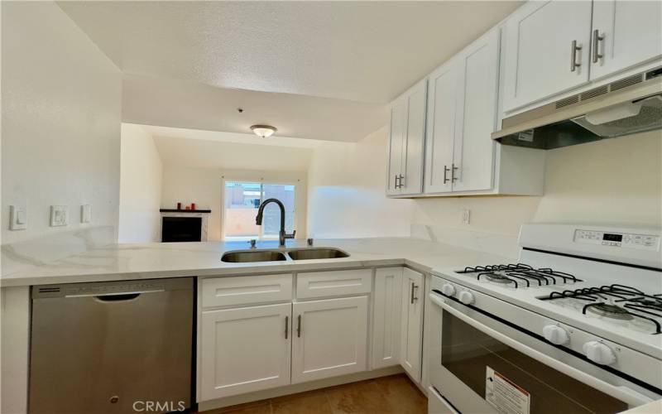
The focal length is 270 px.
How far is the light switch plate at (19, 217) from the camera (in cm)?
118.0
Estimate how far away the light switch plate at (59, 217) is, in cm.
143.1
